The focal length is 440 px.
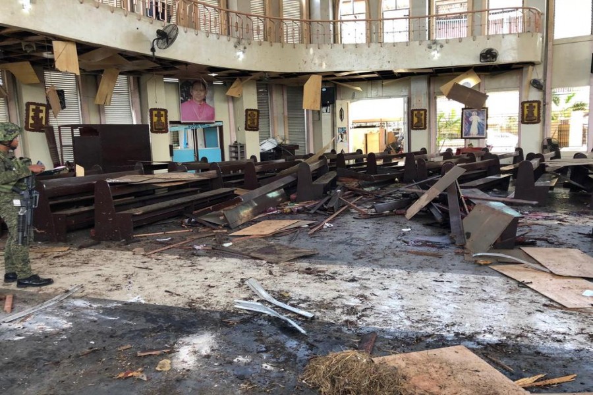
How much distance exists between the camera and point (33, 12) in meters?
8.52

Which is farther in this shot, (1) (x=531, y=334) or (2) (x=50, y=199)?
(2) (x=50, y=199)

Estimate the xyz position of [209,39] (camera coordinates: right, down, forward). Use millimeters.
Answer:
(-2591, -4703, 12977)

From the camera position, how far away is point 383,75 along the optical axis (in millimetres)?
17000

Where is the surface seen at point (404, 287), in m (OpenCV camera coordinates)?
(1.04, 0.87, 4.24)

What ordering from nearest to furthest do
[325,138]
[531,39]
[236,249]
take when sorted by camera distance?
[236,249] → [531,39] → [325,138]

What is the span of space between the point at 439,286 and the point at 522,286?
0.77 m

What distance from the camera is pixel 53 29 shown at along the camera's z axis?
350 inches

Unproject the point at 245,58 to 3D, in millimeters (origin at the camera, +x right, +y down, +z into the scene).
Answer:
(-1639, -4453, 14039)

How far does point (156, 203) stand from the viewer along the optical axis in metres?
8.02

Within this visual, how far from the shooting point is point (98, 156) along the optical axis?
1092 centimetres

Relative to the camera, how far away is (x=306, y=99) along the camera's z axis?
14102 mm

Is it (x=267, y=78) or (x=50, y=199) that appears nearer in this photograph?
(x=50, y=199)

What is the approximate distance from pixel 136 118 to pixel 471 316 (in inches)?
518

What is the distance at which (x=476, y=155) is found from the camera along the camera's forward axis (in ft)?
44.1

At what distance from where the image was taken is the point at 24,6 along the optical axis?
835 centimetres

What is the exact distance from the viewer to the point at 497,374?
2609 millimetres

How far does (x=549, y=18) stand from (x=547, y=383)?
1623cm

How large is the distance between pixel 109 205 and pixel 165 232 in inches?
38.7

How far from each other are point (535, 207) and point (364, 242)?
4.19 m

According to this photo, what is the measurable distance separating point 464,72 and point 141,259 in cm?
1472

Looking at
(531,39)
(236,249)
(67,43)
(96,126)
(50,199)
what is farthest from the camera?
(531,39)

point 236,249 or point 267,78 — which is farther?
point 267,78
